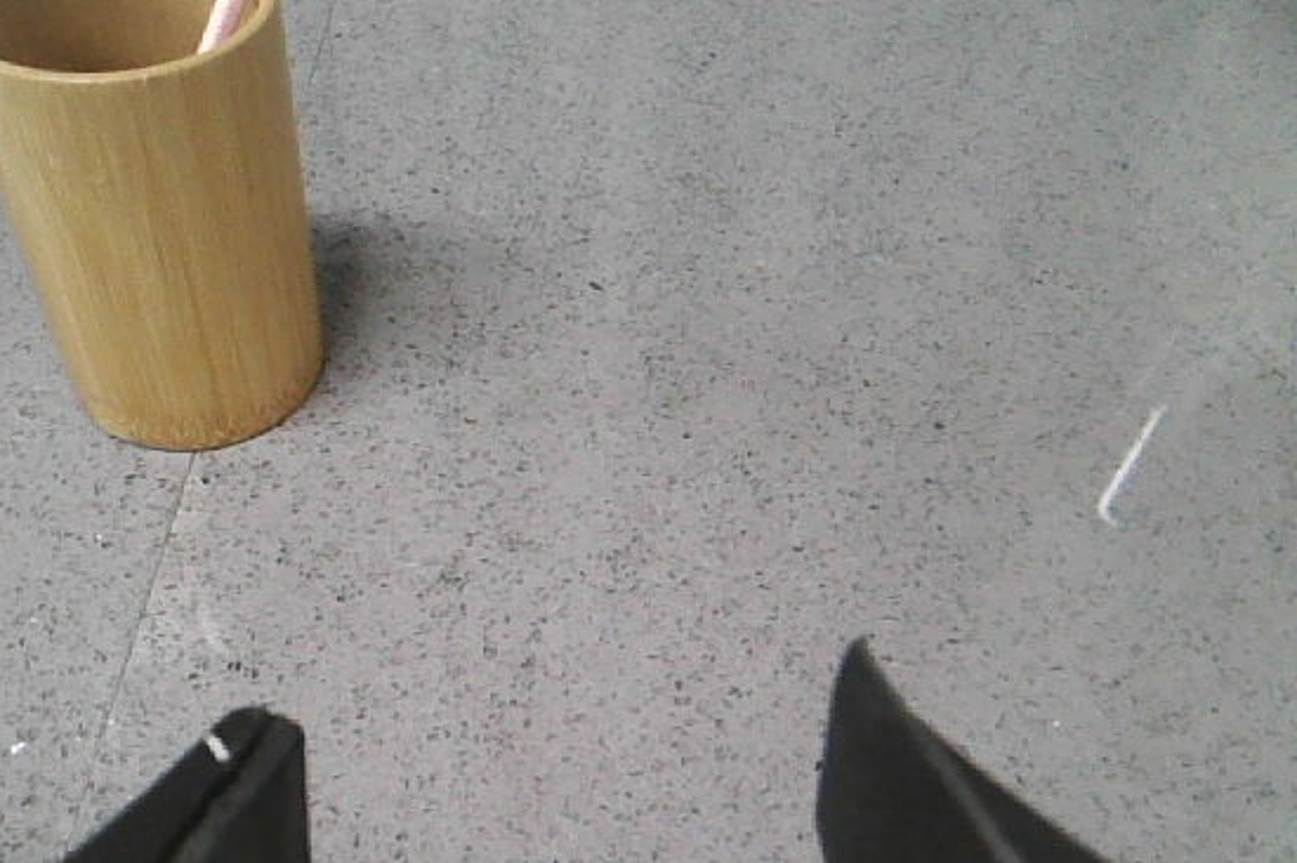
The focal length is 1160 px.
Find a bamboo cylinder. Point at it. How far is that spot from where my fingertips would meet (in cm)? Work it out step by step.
Where the fingertips would meet: pixel (565, 783), depth ≈ 11.7 cm
Bamboo cylinder: pixel (142, 152), depth ≈ 27.8 cm
Ahead = object depth − fingertip depth = 27.8 − 11.7 = 16.1 cm
Right of the fingertips ≈ -9.6 cm
Down from the fingertips ≈ -10.6 cm
Total distance = √(ahead² + right² + down²) = √(16.1² + (-9.6)² + (-10.6)²) = 21.5 cm
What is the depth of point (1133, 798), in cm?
30.2
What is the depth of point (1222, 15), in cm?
55.0
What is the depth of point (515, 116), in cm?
48.1
